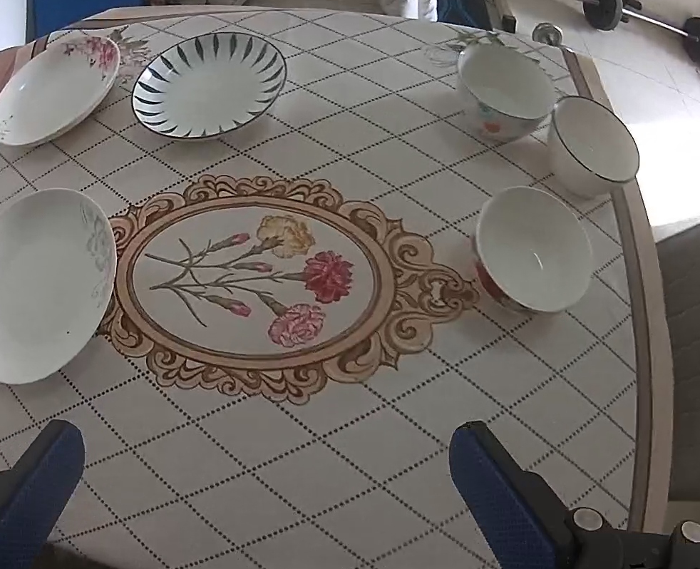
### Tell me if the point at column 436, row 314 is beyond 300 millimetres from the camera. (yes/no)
yes

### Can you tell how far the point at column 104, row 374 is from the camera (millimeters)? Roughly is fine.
342 millimetres

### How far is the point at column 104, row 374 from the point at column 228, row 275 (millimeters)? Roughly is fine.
146 millimetres

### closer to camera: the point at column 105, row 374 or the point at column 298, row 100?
the point at column 105, row 374

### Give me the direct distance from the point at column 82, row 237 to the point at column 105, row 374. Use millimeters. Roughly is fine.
146 millimetres

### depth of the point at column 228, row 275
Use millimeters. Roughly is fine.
383 millimetres

